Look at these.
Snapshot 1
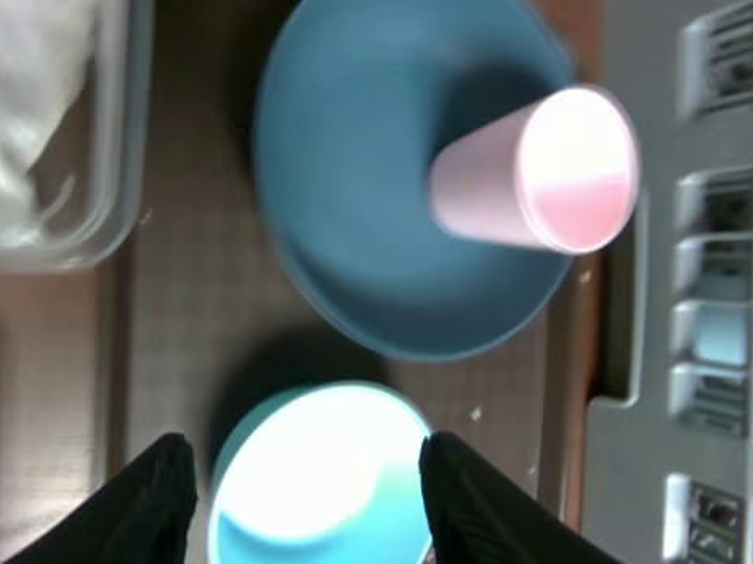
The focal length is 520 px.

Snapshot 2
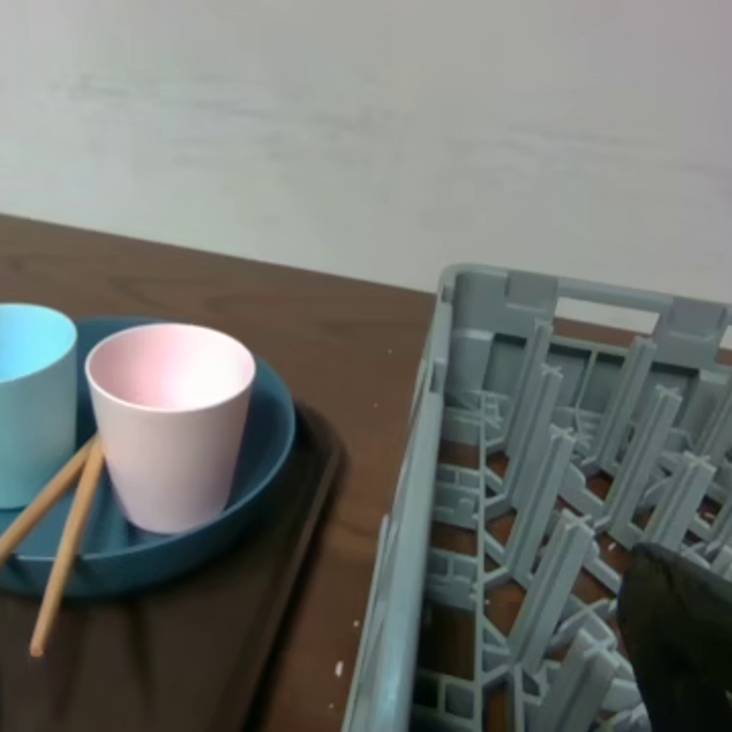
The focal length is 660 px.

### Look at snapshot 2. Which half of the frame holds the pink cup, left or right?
left

